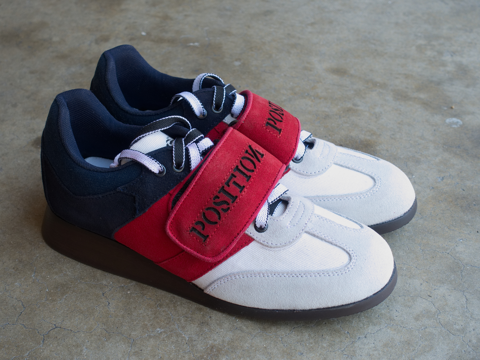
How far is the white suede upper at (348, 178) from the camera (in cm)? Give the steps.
Edges: (291, 161), (413, 216)
Real span ~ 11.4 cm
Span in the image = sqrt((413 - 291)**2 + (216 - 161)**2) = 134 px
Focal length ~ 820 px
Depth = focal length * real span / span in the image = 820 * 11.4 / 134 = 69.8 cm
